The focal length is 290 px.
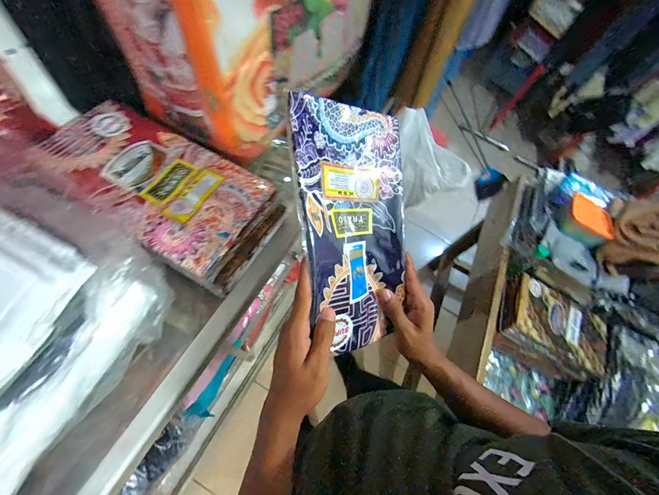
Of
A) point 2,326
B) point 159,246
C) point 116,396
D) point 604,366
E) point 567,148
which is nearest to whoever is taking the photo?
point 2,326

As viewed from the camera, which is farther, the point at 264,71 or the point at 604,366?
the point at 604,366

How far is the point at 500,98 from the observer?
2056 millimetres

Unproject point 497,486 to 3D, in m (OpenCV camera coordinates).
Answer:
(0.123, 0.174, 0.209)

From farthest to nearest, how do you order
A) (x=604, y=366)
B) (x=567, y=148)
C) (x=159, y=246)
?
1. (x=567, y=148)
2. (x=604, y=366)
3. (x=159, y=246)

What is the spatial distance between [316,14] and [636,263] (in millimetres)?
983

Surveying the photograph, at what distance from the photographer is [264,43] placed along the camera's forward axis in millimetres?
346

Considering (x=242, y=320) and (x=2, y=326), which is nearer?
(x=2, y=326)

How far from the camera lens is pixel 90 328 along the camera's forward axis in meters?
0.274

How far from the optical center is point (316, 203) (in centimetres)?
30.8

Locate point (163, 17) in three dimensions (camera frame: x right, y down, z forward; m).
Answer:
(-0.180, -0.250, 0.310)

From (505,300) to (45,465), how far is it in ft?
3.145

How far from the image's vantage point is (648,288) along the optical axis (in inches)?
30.72

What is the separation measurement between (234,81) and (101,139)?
0.243m

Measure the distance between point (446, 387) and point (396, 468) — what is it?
0.401 feet

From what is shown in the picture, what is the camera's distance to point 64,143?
16.47 inches

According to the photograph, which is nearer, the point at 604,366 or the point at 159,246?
the point at 159,246

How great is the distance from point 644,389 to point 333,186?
43.63 inches

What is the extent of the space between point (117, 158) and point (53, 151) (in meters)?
0.081

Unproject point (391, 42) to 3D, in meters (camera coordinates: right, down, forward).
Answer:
(0.106, -0.351, 0.485)

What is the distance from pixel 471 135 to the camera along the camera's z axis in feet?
6.871

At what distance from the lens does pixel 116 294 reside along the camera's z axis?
0.956ft

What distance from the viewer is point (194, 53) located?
0.329 m
